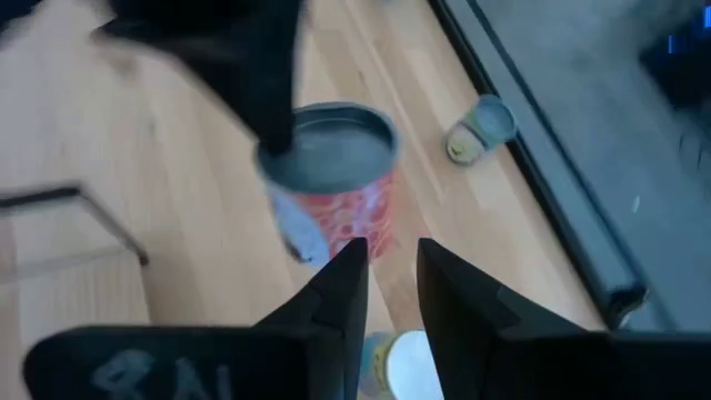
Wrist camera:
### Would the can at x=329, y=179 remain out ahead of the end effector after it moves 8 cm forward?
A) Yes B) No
B)

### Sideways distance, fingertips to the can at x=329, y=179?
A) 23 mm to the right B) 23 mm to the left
B)

